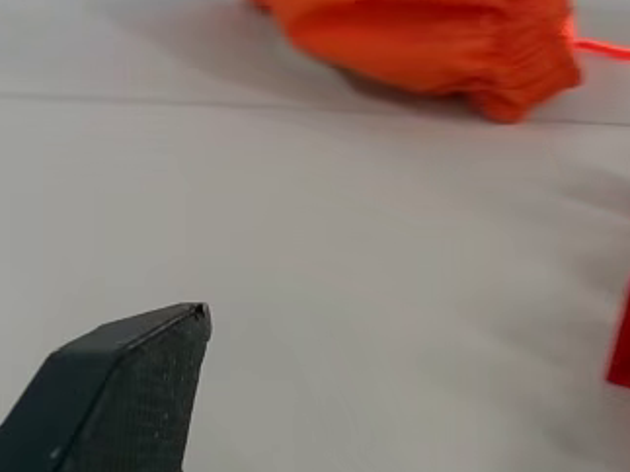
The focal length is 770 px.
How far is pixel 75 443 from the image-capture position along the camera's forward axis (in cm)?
6.7

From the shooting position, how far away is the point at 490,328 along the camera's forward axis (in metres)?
0.206

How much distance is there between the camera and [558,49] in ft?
1.075

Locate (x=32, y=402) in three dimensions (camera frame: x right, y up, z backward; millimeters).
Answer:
(-25, -15, -72)

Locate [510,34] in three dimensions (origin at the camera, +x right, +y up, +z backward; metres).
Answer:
(0.082, 0.085, -0.321)

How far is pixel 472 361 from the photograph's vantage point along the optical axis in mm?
195

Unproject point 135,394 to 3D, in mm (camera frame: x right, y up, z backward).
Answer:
(-18, -16, -79)

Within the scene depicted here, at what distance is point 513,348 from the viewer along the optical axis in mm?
199

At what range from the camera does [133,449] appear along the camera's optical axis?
78 millimetres

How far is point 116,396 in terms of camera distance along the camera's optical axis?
7.4 cm

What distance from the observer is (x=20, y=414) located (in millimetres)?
71

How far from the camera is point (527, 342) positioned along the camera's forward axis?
201 mm
